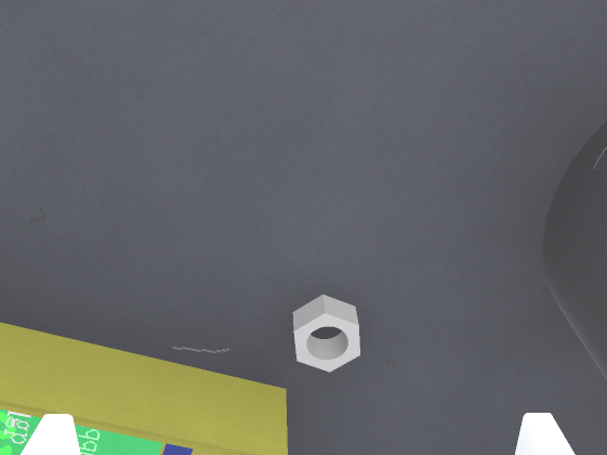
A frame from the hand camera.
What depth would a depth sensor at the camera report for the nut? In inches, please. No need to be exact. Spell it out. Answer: five inches
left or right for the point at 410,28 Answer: right
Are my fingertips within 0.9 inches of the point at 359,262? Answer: no
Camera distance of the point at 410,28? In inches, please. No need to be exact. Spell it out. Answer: four inches
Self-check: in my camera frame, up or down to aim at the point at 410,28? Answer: up
